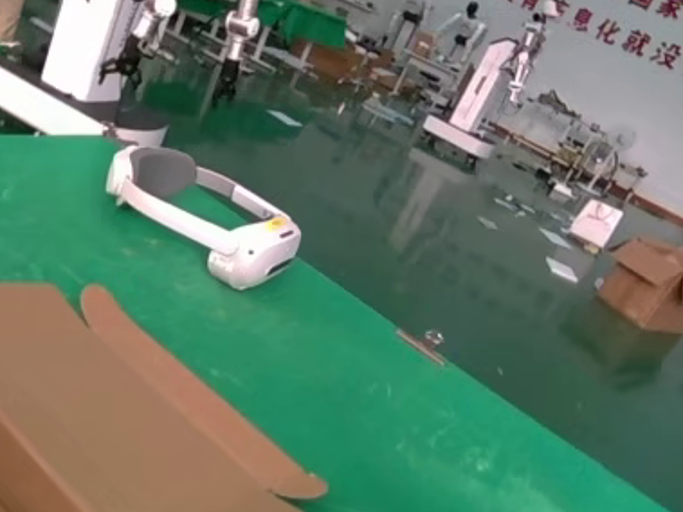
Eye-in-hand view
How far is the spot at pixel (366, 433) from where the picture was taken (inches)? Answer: approximately 27.0 inches
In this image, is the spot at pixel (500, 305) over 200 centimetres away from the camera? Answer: yes
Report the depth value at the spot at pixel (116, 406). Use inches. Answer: approximately 21.3 inches
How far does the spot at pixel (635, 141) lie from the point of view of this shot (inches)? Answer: approximately 237.2 inches
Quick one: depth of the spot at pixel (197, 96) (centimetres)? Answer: approximately 452.0 centimetres
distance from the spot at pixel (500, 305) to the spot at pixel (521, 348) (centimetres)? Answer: approximately 37.0 centimetres
